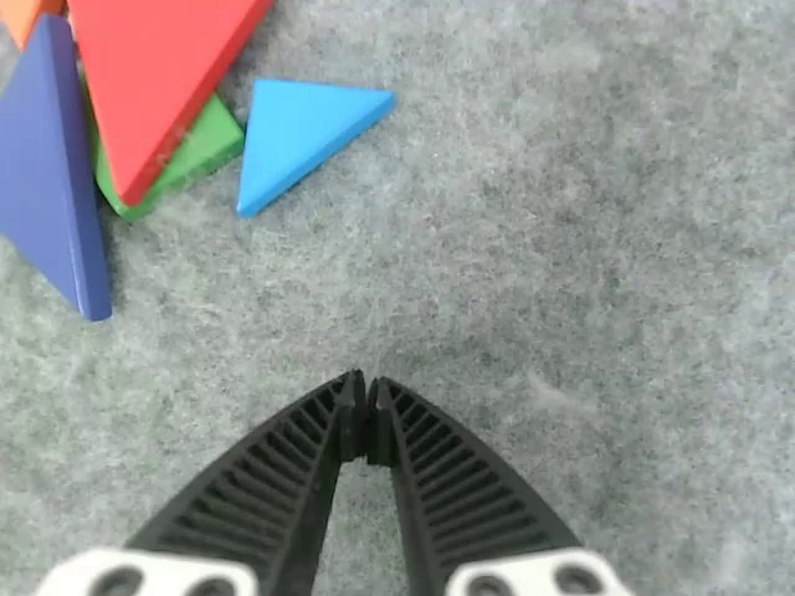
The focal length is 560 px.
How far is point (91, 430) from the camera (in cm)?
13.8
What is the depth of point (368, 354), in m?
0.142
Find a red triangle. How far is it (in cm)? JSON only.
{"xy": [155, 68], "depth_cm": 12.9}
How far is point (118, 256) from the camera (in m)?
0.144
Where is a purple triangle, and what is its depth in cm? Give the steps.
Pixel: (50, 174)
Edge pixels: (29, 35), (59, 292)
Apparent size = √((59 - 29)² + (292 - 35)²) = 259 px
True size ≈ 5.9 cm
Distance = focal length × true size / apparent size = 560 × 5.9 / 259 = 12.8 cm
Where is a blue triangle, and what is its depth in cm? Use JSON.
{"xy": [299, 130], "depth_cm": 13.6}
